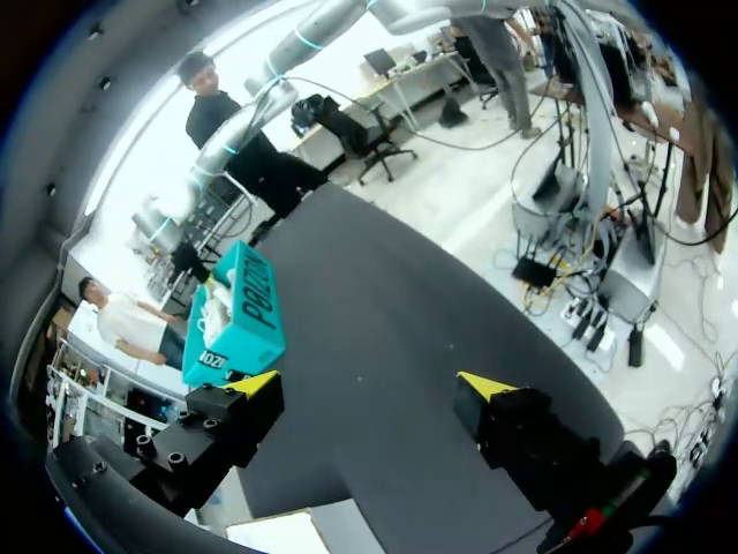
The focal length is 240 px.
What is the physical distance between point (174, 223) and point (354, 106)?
8.040 ft

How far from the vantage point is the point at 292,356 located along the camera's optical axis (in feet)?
1.71

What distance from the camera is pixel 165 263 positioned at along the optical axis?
8.137 feet

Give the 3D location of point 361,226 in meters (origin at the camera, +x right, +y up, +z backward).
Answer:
(-0.023, 0.153, -0.648)

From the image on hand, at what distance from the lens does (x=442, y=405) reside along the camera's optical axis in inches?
12.12

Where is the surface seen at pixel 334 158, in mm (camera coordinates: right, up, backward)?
(-480, 1707, -3016)

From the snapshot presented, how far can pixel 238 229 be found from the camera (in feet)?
9.62

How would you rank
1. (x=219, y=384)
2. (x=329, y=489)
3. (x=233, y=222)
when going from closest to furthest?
(x=329, y=489) → (x=219, y=384) → (x=233, y=222)

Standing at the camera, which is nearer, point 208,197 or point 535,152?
point 535,152

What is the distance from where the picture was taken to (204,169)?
1.841 feet

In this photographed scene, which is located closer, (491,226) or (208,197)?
(491,226)

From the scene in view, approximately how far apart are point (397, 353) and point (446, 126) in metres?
2.83

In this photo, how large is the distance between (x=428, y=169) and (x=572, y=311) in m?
1.75

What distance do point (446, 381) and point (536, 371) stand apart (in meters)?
0.13

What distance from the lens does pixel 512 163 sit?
1.51 m

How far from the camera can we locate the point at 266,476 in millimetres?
368

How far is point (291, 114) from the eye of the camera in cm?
242.3
